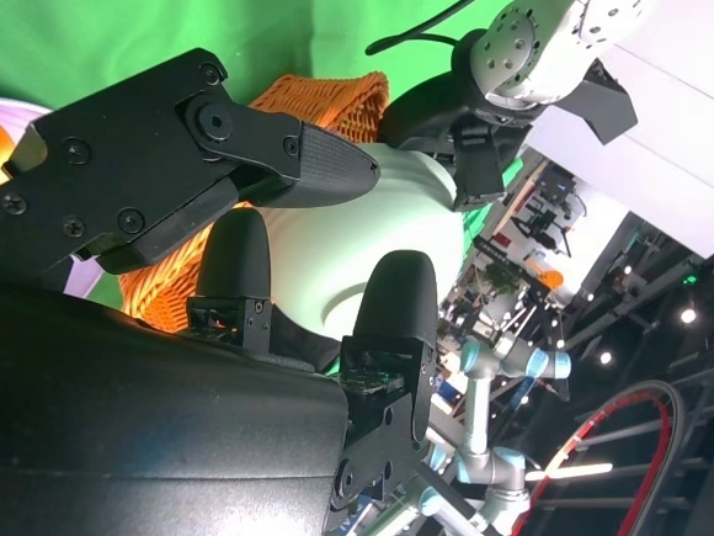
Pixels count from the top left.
- Give the 3D distance separating the surface at x=138, y=54 and the surface at x=691, y=118. In cm, please.
- 243.1 centimeters
- Give the 3D distance separating the surface at x=677, y=406 and the surface at x=111, y=75. In cm, please.
- 430.4 centimeters
- Give the 3D distance separating the surface at x=671, y=415 and the surface at x=172, y=184. In cm, please.
- 442.7 centimeters
- If you measured from the camera, would the surface at x=691, y=118 or the surface at x=172, y=184 be closer?
- the surface at x=172, y=184
